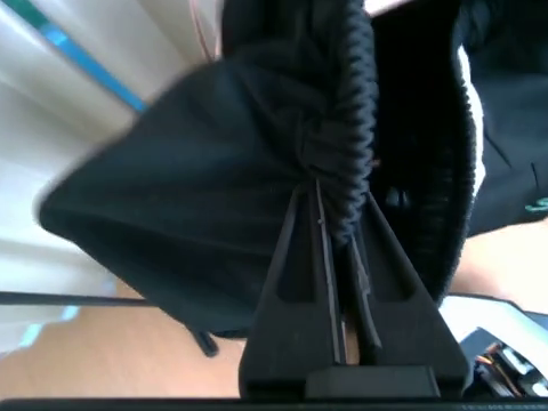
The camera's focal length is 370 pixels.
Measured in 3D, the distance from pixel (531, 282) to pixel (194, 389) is 4 ft.
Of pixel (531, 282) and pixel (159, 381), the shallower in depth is pixel (531, 282).
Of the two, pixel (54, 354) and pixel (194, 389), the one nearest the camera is pixel (194, 389).
